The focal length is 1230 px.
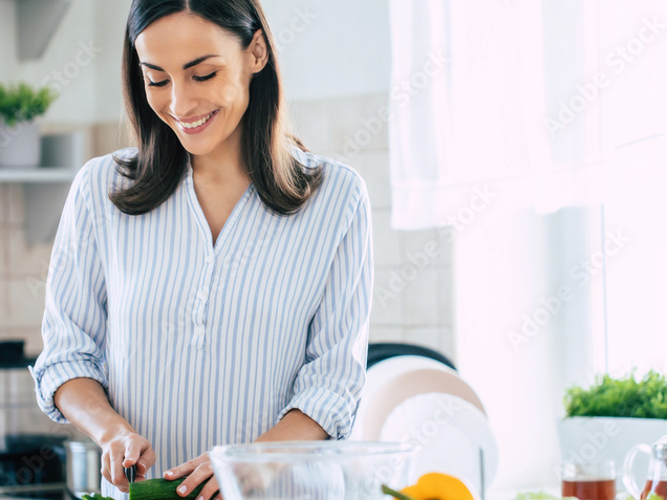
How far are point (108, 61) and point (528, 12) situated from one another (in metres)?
1.21

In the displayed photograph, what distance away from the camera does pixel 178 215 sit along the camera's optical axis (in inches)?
64.6

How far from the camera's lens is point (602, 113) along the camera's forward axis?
2230 mm

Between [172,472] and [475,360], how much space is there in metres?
1.32

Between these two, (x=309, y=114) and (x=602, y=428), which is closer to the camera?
(x=602, y=428)

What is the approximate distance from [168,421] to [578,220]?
1.18m

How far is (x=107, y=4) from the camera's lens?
10.2ft

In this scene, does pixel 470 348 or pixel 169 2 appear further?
pixel 470 348

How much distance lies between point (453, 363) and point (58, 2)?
1267mm

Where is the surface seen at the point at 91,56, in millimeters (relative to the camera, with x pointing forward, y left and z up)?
(3149, 621, 498)

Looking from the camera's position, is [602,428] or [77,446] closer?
[602,428]

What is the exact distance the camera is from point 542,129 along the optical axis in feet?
7.65

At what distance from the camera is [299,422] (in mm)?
1487

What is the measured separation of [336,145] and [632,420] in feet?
3.55

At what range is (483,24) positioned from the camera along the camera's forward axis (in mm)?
2427

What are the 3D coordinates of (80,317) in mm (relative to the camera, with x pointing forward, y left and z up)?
(1637, 338, -90)

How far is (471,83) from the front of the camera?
2.46 m

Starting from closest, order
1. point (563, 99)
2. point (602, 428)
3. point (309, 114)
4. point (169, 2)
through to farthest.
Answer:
1. point (169, 2)
2. point (602, 428)
3. point (563, 99)
4. point (309, 114)

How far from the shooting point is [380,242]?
2.66 m

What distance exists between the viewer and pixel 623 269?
2.38 m

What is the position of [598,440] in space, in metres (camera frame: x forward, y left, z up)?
(1.89, -0.41, -0.29)

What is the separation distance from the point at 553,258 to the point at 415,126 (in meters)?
0.40

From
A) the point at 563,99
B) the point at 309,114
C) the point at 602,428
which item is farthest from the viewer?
the point at 309,114
